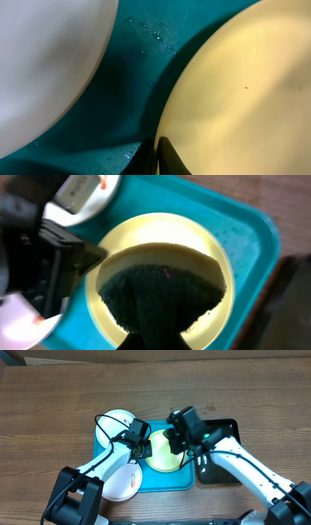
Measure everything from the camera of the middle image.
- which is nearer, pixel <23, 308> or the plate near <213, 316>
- The plate near <213, 316> is the nearer one.
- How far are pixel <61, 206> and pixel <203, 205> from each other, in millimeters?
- It's about 166 mm.
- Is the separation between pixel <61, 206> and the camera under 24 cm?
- yes
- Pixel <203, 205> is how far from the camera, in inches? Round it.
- Estimated at 8 in.
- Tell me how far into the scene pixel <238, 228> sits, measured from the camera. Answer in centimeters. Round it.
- It's 20 cm away.
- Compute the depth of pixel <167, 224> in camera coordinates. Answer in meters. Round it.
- I'd say 0.22 m.
